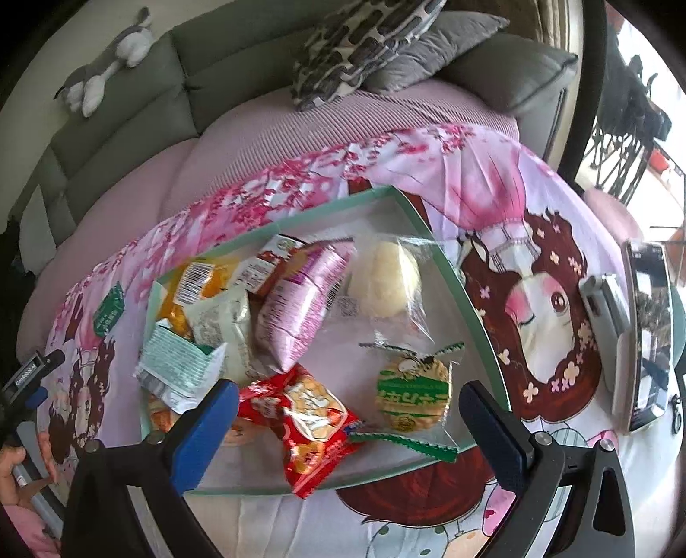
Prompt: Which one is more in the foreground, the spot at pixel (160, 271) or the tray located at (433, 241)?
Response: tray located at (433, 241)

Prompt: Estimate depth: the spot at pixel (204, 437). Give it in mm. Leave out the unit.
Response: 71

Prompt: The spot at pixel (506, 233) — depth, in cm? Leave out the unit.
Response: 22.4

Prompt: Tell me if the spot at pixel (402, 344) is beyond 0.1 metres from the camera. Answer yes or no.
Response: yes

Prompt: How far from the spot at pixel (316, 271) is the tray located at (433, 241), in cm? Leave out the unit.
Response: 9.9

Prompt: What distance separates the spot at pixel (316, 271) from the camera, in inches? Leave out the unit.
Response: 7.1

